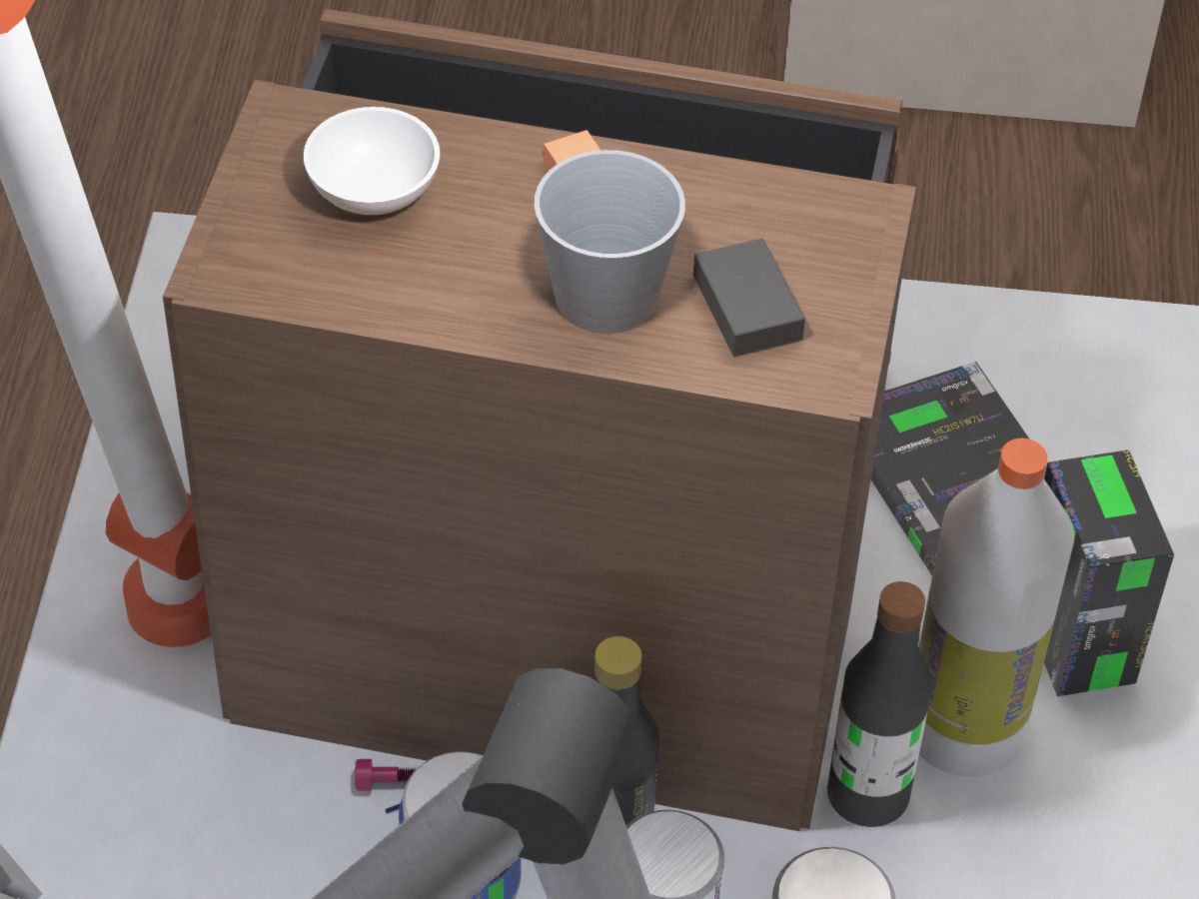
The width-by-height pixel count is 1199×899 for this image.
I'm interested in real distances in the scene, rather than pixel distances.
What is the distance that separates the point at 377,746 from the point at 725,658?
307 millimetres

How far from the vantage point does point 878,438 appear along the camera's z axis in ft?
7.218

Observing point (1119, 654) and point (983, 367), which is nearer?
point (1119, 654)

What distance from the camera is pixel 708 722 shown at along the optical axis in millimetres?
1903

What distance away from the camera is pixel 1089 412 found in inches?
88.22

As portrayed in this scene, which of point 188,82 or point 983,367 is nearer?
point 983,367

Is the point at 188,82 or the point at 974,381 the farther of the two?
the point at 188,82

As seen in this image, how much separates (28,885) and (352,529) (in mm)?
341

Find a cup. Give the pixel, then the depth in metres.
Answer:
(608, 222), 1.692 metres

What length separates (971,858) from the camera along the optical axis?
197.1 centimetres

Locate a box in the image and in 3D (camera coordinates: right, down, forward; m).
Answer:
[748, 297], at (0.089, -0.091, 1.669)

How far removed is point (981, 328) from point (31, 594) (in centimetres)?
110.2

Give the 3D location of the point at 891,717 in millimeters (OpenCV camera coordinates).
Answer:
(197, 181, 1880)

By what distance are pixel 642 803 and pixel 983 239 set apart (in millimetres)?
1492

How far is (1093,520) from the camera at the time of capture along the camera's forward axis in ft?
6.450

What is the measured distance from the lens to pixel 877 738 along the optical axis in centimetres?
190.0

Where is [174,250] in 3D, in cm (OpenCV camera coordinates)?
(-35.6, -16.7, 233.2)

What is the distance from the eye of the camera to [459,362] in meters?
1.670

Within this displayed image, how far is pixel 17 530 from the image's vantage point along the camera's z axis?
2.932 m
